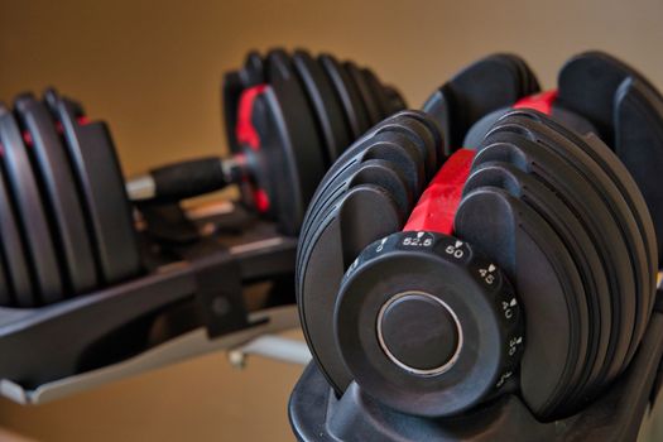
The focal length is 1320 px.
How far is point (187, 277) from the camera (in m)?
1.185
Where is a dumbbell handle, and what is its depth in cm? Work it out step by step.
Location: (186, 179)
Opposite edges: (126, 191), (244, 167)
Size in pixels = √((244 − 126)² + (191 − 167)²) = 120 px
Actual size ≈ 11.9 cm
Depth = focal length × actual size ÷ size in pixels = 1320 × 11.9 ÷ 120 = 130.9 cm
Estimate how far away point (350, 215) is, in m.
0.754
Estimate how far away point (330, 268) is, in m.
0.766
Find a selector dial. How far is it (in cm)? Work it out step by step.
Location: (428, 325)
Opposite edges: (350, 267), (504, 380)
Size in pixels = √((504 − 350)² + (380 − 267)²) = 191 px
Actual size ≈ 10.5 cm
Depth = focal length × actual size ÷ size in pixels = 1320 × 10.5 ÷ 191 = 72.6 cm
